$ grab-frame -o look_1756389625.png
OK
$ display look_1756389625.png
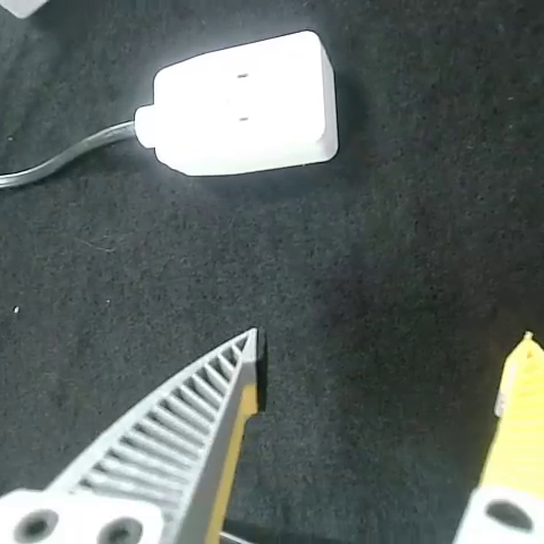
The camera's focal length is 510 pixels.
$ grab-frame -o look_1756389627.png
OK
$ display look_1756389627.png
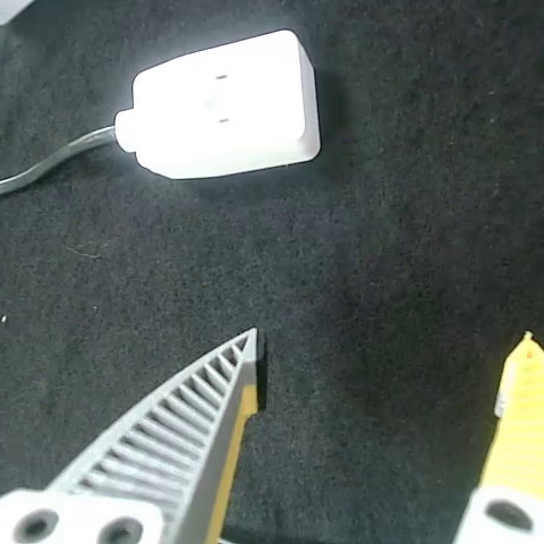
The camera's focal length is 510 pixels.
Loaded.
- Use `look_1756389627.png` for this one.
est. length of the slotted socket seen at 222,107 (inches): 2.0
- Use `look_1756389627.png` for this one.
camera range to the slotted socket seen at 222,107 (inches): 4.6
